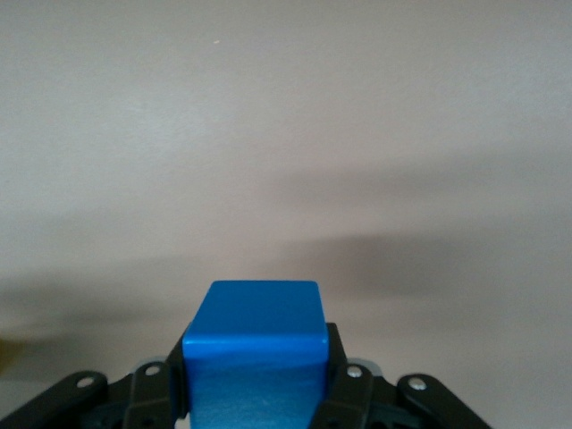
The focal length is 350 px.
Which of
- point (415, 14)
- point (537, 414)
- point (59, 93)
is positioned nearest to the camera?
point (415, 14)

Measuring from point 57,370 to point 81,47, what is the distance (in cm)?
30.8

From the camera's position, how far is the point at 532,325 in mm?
320

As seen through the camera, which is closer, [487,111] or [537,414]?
[487,111]

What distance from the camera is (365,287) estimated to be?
31.8cm

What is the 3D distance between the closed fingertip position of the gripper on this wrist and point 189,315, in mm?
189

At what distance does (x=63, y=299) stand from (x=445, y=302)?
1.191ft

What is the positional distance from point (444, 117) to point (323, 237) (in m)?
0.14

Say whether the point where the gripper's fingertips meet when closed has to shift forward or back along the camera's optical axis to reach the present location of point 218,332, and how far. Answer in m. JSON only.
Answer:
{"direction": "back", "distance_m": 0.038}

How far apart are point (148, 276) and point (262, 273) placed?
0.11 m

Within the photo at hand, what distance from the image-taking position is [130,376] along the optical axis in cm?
11.7

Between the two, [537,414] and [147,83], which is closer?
[147,83]

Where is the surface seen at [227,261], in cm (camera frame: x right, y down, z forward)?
(-5.6, 4.2, 31.7)

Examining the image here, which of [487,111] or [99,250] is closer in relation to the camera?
[487,111]

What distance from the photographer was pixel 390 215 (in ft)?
1.00

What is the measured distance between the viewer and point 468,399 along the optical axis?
0.34m

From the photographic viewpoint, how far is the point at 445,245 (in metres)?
0.31

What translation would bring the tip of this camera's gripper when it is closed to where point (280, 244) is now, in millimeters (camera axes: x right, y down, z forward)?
(4, -34, 149)

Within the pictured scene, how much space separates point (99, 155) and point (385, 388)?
0.967 ft

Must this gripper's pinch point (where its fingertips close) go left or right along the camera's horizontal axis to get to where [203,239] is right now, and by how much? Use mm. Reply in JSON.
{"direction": "left", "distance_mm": 66}

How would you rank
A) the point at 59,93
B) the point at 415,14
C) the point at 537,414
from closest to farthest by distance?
the point at 415,14 → the point at 59,93 → the point at 537,414

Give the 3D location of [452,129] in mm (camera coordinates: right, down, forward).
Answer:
(138, -73, 288)

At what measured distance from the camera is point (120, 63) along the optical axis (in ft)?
0.94

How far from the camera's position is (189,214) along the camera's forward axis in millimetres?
310

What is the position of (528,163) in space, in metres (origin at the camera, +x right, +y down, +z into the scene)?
(0.205, -0.045, 0.292)

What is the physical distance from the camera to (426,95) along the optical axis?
283 millimetres

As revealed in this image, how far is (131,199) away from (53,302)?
0.437 ft
